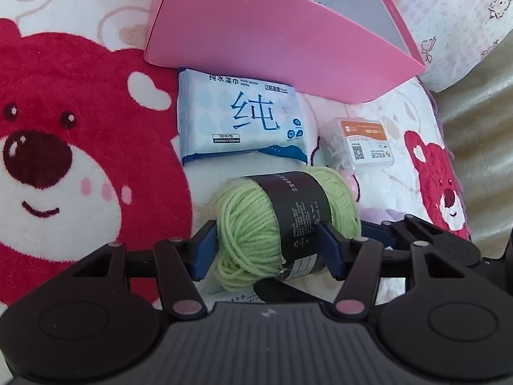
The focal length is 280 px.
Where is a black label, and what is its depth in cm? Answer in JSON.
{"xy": [298, 199], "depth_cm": 16.2}
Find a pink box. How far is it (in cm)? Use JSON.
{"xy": [287, 8], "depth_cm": 18.0}
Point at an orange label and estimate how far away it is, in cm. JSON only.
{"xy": [352, 127], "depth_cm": 29.3}
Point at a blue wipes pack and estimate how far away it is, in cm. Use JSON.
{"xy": [226, 116], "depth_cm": 22.6}
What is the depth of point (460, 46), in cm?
50.4
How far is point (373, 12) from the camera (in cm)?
34.4
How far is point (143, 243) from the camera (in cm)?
17.0
